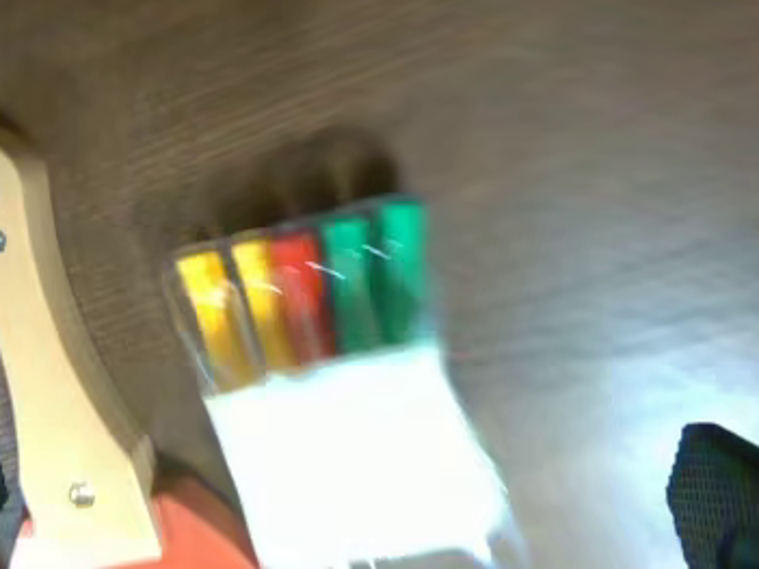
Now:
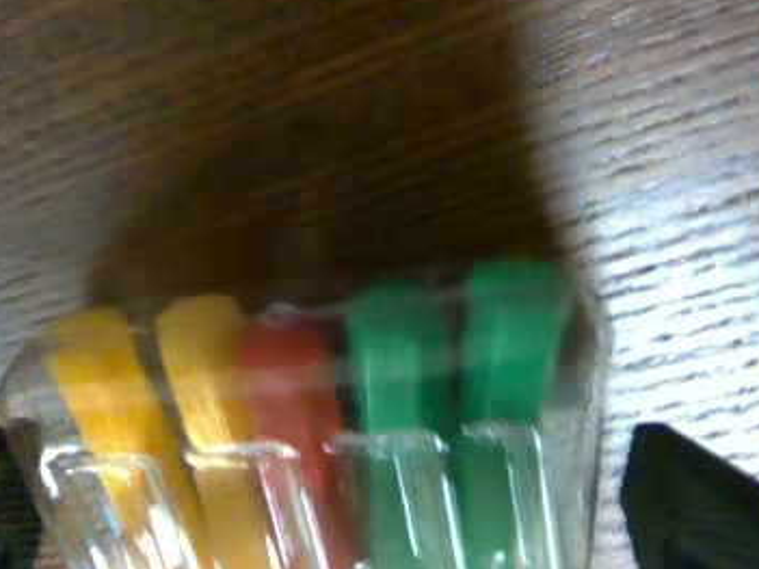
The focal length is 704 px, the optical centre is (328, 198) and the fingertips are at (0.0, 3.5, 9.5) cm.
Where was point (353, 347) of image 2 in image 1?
[326, 241]
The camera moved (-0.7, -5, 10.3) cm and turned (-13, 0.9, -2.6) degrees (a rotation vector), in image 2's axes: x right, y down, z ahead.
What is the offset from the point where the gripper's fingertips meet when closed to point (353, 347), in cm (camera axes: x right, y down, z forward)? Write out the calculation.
Same point in image 1: (326, 241)
Lens distortion: small
Without the rotation = (326, 241) rotated by (13, -0.9, 2.6) degrees = (317, 80)
Shift in y = 80 - 347 = -267 px
Pixels from centre = 80 - 198 = -118 px
Depth = (focal length * move down - pixels from centre * move ahead) / shift = (704 * (-5) - (-118) * 10.3) / (-267) = (-3520 - (-1215.4)) / (-267) = -2304.6 / (-267) = 8.6 cm
Right of the camera = (x - centre x) * depth / focal length = (353 - 328) * 8.6 / 704 = 0.3 cm
Down from the camera = (y - centre y) * depth / focal length = (347 - 198) * 8.6 / 704 = 1.8 cm
Offset = (right, down, depth) - fingertips = (0.3, 1.8, 8.6) - (0.0, 3.5, 9.5) = (0.3, -1.7, -0.9) cm
Between the fingers? no
